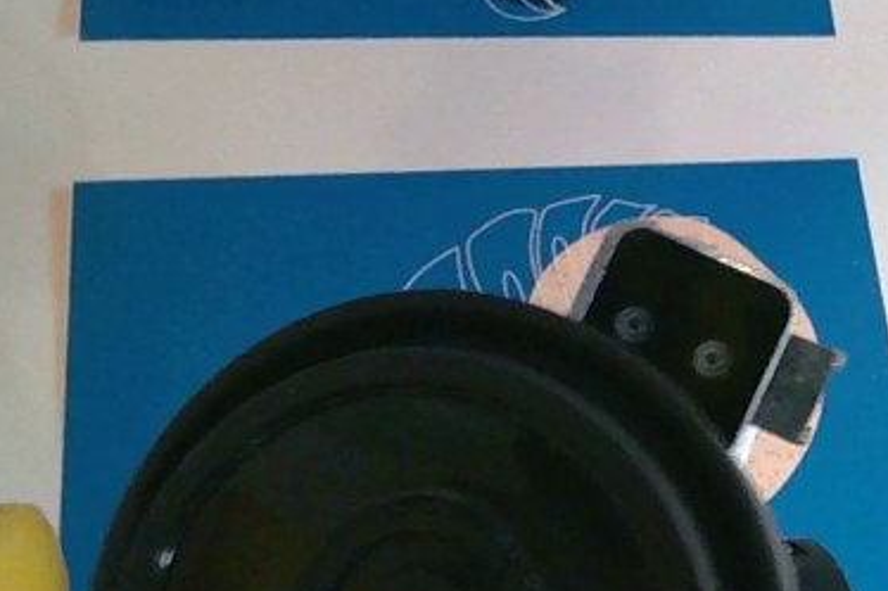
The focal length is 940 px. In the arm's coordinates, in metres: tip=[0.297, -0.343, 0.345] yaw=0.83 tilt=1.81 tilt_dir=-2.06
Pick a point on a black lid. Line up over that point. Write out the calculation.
Black lid: at (438, 537)
Spot straight below the gripper: (525, 550)
Error right in the image ≈ -0.008 m
Error up in the image ≈ 0.001 m
Image right, in the arm's axes = (cos(yaw), sin(yaw)) = (cos(0.83), sin(0.83)) = (0.675, 0.738)
Image up, in the arm's axes = (-sin(yaw), cos(yaw)) = (-0.738, 0.675)
Move = error right · image right + error up · image up = -0.008 · (0.675, 0.738) + 0.001 · (-0.738, 0.675) = (-0.006, -0.005) m
Target = tip + move = (0.297, -0.343) + (-0.006, -0.005) = (0.291, -0.348) m
Distance to move = √((-0.006)² + (-0.005)²) = 0.008 m
Already lined up (within 0.02 m)? 0.008 < 0.02, so yes
